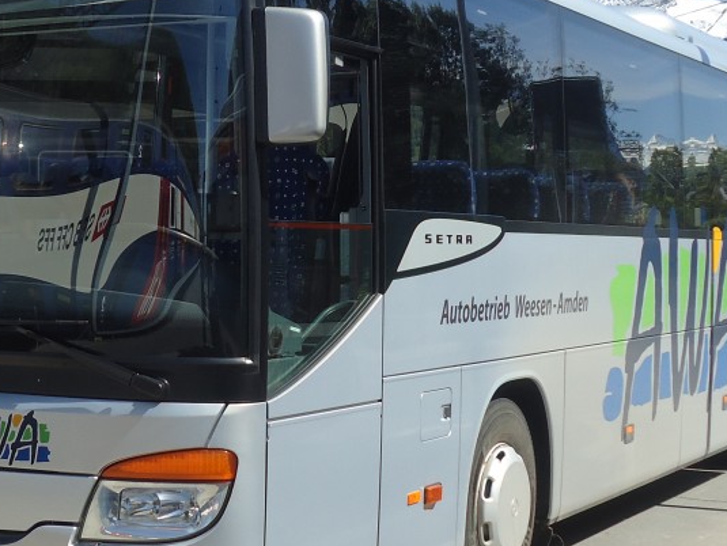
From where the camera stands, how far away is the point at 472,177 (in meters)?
7.16

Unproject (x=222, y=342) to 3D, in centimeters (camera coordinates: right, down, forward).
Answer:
(-50, 25, 522)

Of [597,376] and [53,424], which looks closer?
[53,424]

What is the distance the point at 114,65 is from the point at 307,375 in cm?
137

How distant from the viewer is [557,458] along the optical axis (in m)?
8.10

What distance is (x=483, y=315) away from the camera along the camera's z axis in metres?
7.16

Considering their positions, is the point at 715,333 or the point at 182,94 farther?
the point at 715,333

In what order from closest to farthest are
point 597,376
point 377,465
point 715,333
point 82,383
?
1. point 82,383
2. point 377,465
3. point 597,376
4. point 715,333

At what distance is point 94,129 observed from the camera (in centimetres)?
531

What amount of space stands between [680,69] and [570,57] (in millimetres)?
2175

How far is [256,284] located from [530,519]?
3.01 m

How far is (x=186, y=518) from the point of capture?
5.20m

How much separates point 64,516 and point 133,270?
3.01 feet

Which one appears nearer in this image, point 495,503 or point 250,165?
point 250,165

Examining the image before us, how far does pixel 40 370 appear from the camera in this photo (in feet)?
17.2

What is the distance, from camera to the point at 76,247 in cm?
526

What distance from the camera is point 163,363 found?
518 centimetres

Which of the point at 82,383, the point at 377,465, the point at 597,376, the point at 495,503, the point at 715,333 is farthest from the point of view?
the point at 715,333

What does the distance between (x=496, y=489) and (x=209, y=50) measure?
299cm

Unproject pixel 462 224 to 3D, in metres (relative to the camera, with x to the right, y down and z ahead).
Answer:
(0.46, -0.23, 6.98)

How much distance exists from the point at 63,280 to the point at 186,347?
0.52m

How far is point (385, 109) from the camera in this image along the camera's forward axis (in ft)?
20.8

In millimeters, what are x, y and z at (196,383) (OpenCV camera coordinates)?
(-591, 391, 5178)
